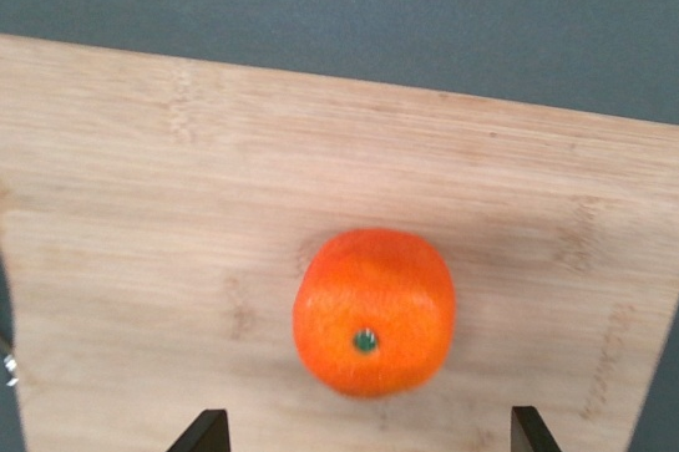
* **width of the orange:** 64 mm.
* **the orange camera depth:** 176 mm.
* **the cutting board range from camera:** 219 mm.
